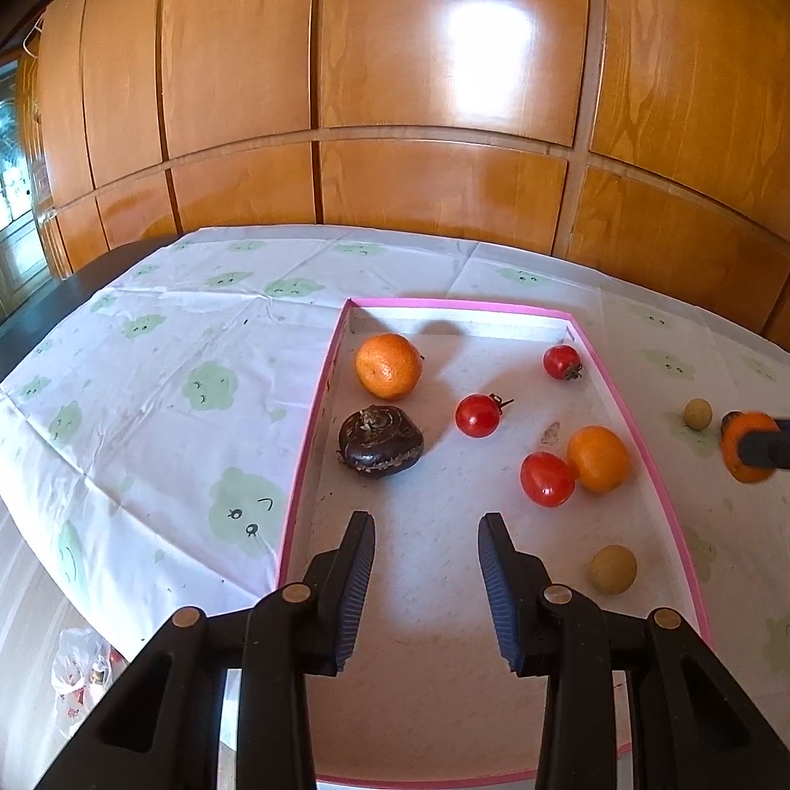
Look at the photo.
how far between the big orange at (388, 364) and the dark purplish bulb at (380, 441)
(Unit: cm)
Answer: 5.4
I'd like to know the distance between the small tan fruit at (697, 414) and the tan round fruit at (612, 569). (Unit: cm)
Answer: 18.0
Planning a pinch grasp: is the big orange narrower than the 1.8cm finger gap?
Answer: No.
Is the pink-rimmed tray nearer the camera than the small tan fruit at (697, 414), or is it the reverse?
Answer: pink-rimmed tray
